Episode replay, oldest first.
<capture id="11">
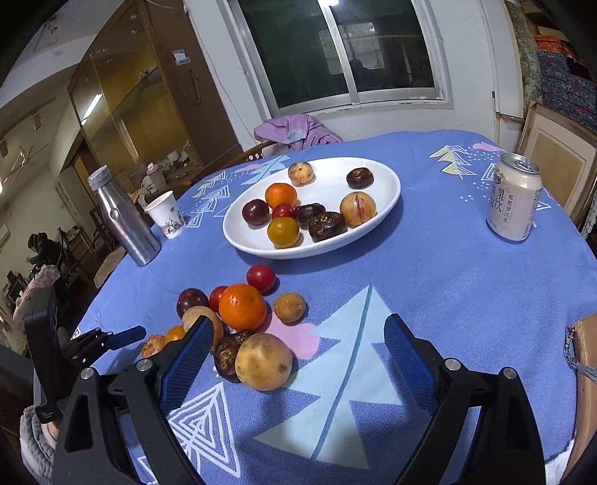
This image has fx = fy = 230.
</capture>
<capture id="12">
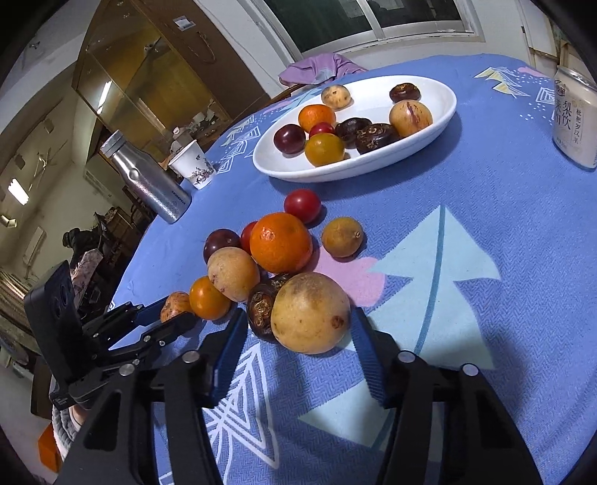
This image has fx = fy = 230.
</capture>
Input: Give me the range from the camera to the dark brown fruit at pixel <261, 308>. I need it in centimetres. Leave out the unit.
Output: 14.9
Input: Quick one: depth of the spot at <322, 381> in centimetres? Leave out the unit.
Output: 12.2
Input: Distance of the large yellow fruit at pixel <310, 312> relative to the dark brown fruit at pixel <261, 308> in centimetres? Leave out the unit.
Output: 5.1
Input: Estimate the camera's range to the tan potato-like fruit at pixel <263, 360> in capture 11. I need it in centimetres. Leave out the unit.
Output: 14.9
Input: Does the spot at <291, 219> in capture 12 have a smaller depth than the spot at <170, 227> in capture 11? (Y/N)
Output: Y
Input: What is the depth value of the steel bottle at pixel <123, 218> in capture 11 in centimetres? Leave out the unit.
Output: 33.7
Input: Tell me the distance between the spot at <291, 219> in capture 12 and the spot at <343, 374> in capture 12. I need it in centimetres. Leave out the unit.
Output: 10.8
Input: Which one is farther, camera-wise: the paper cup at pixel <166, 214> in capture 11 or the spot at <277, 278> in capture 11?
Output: paper cup at pixel <166, 214> in capture 11
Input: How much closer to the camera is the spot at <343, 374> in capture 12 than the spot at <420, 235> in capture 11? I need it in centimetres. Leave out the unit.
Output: 12.4
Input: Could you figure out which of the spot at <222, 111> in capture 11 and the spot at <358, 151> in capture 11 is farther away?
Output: spot at <222, 111> in capture 11
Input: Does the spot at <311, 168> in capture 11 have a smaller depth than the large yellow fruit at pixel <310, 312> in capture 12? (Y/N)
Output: N
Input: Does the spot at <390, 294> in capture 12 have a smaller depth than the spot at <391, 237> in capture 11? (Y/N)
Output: Y
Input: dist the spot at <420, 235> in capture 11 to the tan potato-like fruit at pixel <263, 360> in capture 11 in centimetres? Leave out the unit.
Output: 21.4
